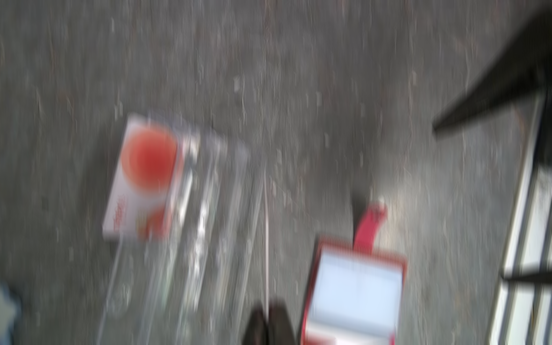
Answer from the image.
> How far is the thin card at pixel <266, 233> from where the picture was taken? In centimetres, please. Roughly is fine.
31 centimetres
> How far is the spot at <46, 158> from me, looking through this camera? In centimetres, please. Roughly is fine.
31 centimetres
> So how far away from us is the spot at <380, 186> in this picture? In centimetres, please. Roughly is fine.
32 centimetres
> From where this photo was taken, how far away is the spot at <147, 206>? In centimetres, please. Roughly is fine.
22 centimetres
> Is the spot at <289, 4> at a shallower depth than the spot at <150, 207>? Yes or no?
No
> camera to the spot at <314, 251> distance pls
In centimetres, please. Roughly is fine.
31 centimetres
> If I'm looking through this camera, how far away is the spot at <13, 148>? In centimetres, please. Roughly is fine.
30 centimetres
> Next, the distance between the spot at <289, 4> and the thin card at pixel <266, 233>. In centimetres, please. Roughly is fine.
28 centimetres
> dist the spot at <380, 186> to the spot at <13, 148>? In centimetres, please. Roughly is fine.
45 centimetres
